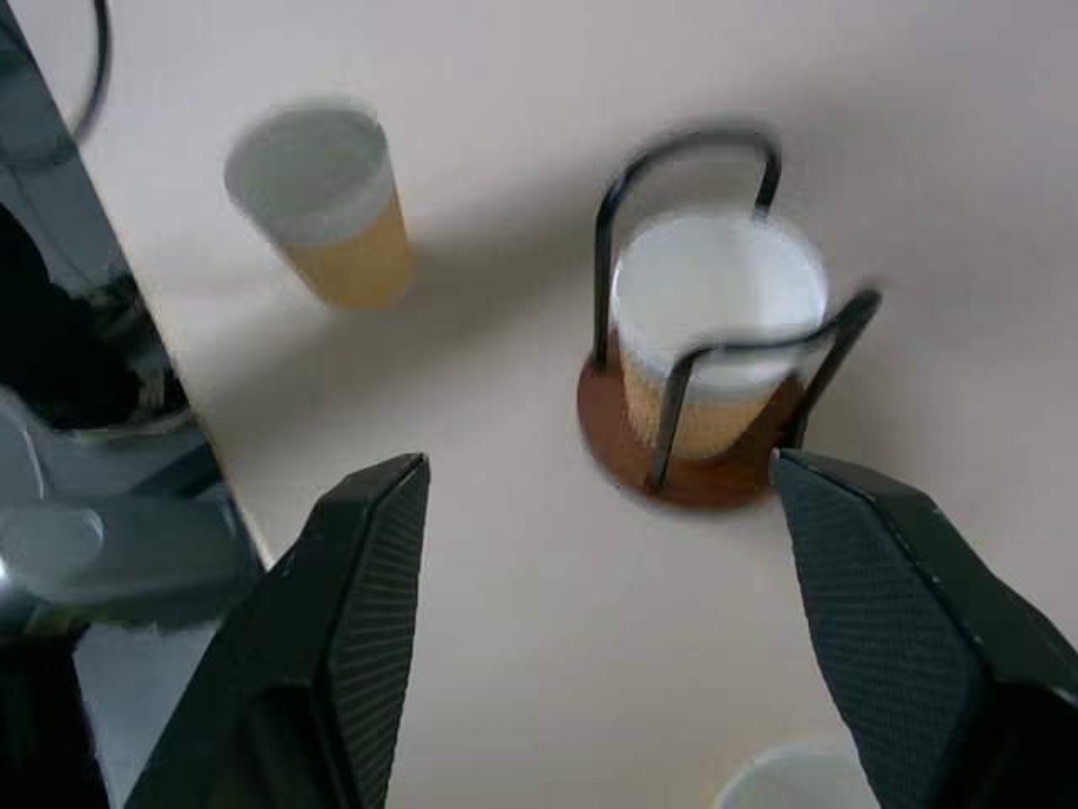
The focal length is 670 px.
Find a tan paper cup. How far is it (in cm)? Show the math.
Location: (309, 172)
Edge pixels: (267, 118), (409, 280)
Size in pixels = sqrt((409 - 267)^2 + (280 - 118)^2) = 215 px
True size ≈ 10.1 cm
Distance from the camera = focal length * true size / size in pixels = 670 * 10.1 / 215 = 31.5 cm
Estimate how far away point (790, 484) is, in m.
0.100
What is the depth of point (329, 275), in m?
0.318
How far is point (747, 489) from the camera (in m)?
0.281
